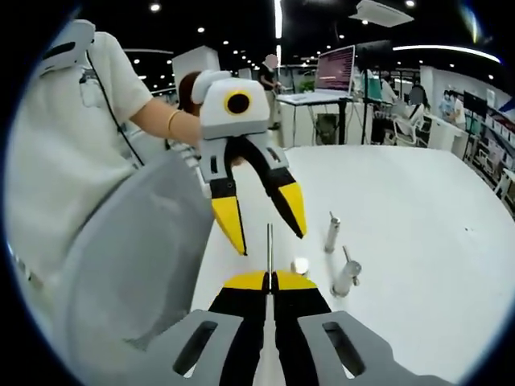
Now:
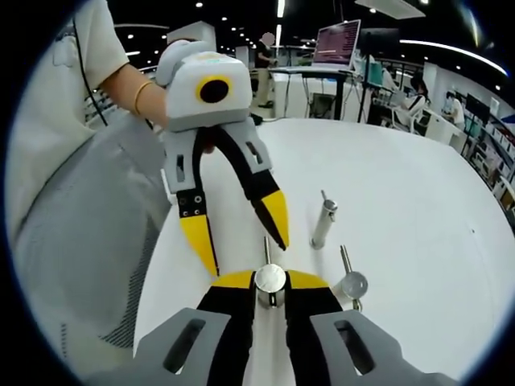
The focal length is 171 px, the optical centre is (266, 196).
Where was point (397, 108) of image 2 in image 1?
[399, 118]
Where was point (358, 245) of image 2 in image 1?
[359, 249]
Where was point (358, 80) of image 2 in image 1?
[359, 96]
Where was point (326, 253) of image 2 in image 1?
[334, 255]
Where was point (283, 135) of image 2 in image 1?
[296, 164]
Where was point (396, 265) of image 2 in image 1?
[390, 262]
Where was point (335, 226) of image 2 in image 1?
[339, 235]
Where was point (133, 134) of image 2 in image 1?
[173, 168]
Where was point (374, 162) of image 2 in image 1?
[373, 182]
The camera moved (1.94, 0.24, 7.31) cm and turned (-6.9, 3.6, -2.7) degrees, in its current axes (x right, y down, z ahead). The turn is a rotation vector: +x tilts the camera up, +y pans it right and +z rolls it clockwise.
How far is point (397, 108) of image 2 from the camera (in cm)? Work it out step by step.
Match in image 1: (399, 118)
Lens distortion: too large to triangulate
Depth ≈ 142.7 cm
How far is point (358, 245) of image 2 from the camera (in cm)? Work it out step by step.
Match in image 1: (359, 249)
Lens distortion: too large to triangulate
Depth ≈ 17.5 cm
